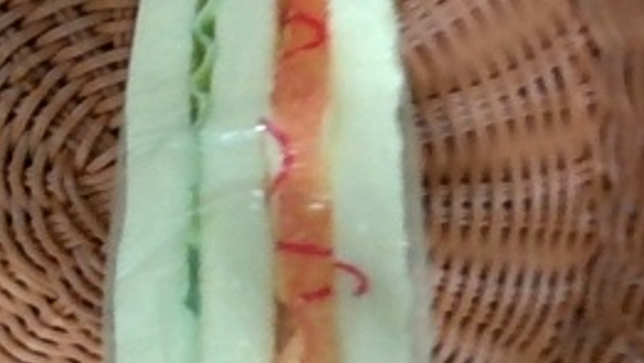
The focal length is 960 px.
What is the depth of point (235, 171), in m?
0.161
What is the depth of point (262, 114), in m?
0.165
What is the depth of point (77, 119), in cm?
23.3
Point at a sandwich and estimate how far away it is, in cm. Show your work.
Position in the image: (265, 312)
Endpoints: (109, 272), (425, 272)
Apparent span = 425 − 109 = 316 px
Real span ≈ 5.3 cm
Depth = focal length × real span ÷ apparent span = 960 × 5.3 ÷ 316 = 16.1 cm
